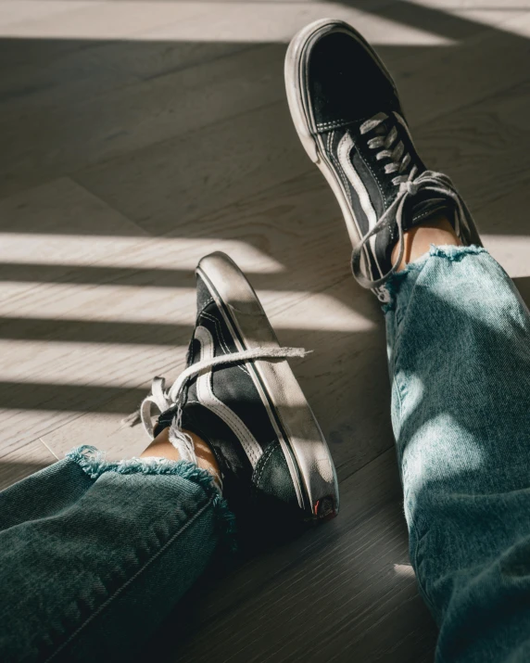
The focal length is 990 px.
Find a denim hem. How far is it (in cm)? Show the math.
Location: (160, 466)
Endpoints: (71, 450), (234, 516)
Apparent span = √((234 − 71)² + (516 − 450)²) = 176 px
Real span ≈ 13.7 cm
Depth = focal length × real span / apparent span = 990 × 13.7 / 176 = 77.1 cm
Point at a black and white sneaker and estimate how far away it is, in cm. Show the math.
Location: (363, 146)
Endpoints: (310, 24), (402, 255)
Apparent span = √((402 − 310)² + (255 − 24)²) = 249 px
Real span ≈ 26.8 cm
Depth = focal length × real span / apparent span = 990 × 26.8 / 249 = 106.6 cm
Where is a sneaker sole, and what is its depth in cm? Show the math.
Location: (276, 388)
Endpoints: (215, 252), (334, 516)
Apparent span = √((334 − 215)² + (516 − 252)²) = 290 px
Real span ≈ 25.3 cm
Depth = focal length × real span / apparent span = 990 × 25.3 / 290 = 86.4 cm
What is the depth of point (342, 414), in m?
0.92
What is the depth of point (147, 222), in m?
1.11
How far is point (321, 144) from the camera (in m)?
1.08
